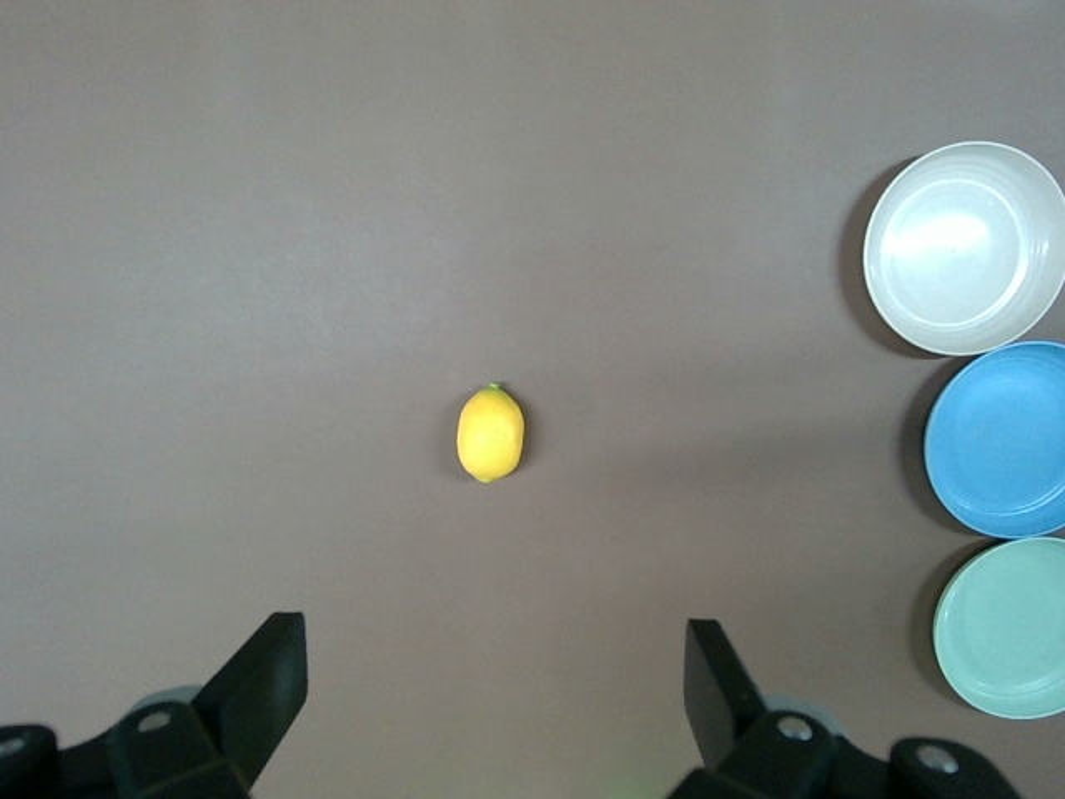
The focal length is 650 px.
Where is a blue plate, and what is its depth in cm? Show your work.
Location: (995, 423)
Endpoints: (995, 350), (995, 535)
Span in the image = 535 - 350 = 185 px
True span ≈ 18.6 cm
Depth = focal length * true span / span in the image = 650 * 18.6 / 185 = 65.4 cm
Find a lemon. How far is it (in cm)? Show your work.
Location: (490, 420)
Endpoints: (485, 482), (495, 384)
Span in the image = sqrt((495 - 485)^2 + (482 - 384)^2) = 99 px
True span ≈ 9.1 cm
Depth = focal length * true span / span in the image = 650 * 9.1 / 99 = 59.7 cm
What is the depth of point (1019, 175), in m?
0.602
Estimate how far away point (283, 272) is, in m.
0.618
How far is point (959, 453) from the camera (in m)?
0.641
